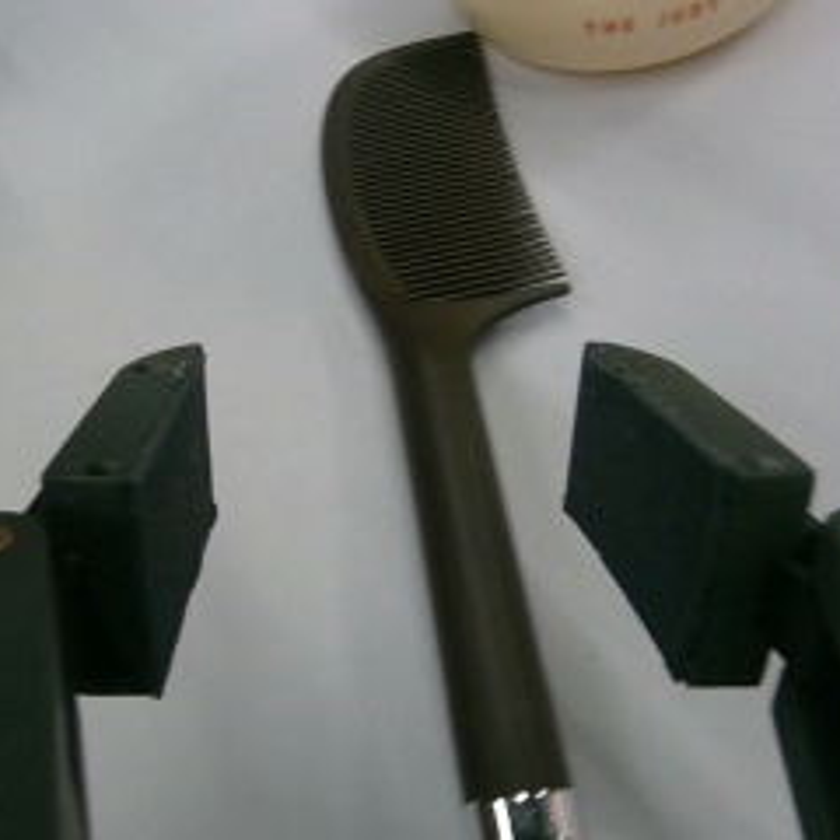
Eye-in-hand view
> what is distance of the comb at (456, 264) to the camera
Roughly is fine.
7 inches
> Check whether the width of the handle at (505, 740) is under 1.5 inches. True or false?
true
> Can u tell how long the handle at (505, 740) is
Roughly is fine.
4 inches
